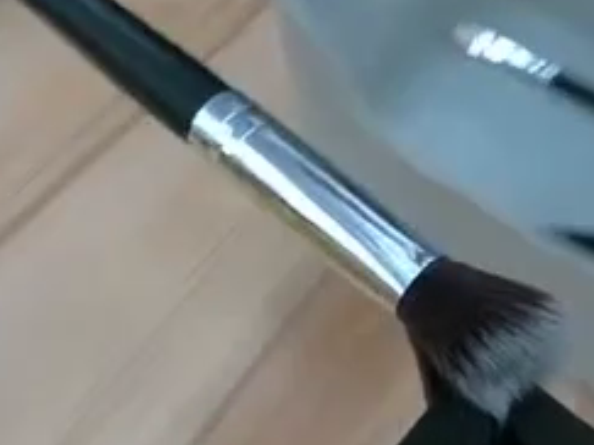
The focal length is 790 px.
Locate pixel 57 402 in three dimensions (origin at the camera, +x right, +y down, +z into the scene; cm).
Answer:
(-6.0, 4.6, 20.9)

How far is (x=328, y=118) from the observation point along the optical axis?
19.8cm

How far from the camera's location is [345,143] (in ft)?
0.661

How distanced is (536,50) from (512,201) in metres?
0.067

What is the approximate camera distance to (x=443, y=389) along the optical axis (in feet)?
0.318

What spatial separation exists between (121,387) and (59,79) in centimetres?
10.9

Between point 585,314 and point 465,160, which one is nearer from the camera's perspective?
point 585,314

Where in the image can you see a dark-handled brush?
(248,140)

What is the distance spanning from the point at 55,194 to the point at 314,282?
0.080m

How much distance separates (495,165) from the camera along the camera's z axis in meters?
0.254

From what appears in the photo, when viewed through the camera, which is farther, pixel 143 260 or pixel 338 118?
pixel 143 260

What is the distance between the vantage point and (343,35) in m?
0.239

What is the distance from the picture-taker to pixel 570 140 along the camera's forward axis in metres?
0.259

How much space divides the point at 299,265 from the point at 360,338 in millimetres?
29

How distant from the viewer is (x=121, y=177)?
0.249m

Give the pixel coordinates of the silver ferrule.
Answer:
(321,199)

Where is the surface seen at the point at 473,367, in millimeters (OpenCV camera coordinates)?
(22, 18, 96)

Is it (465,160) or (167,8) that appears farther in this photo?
(167,8)

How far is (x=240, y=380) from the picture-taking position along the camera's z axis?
213 mm
